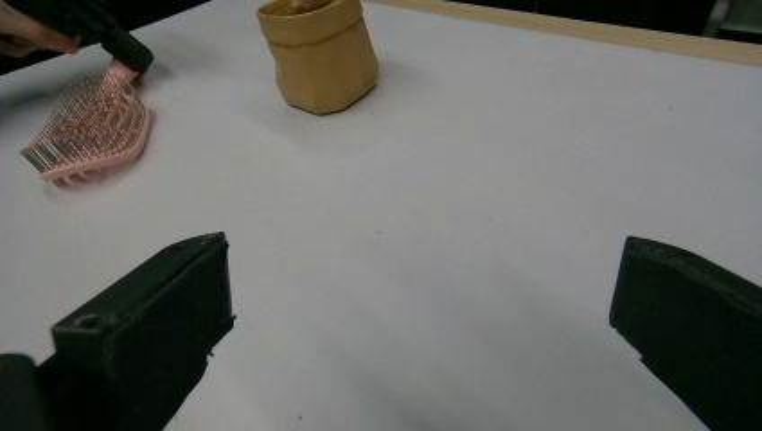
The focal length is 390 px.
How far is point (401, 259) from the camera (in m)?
0.202
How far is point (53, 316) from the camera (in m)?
0.207
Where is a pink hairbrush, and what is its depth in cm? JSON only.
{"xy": [90, 139], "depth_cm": 30.9}
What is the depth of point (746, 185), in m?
0.203
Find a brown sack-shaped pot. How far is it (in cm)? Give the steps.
Pixel: (318, 40)
Edge pixels: (277, 64), (369, 37)
Size in the image = sqrt((369 - 277)^2 + (64 - 37)^2) = 96 px
True size ≈ 7.3 cm
Distance from the camera = focal length * true size / size in the image = 390 * 7.3 / 96 = 29.7 cm
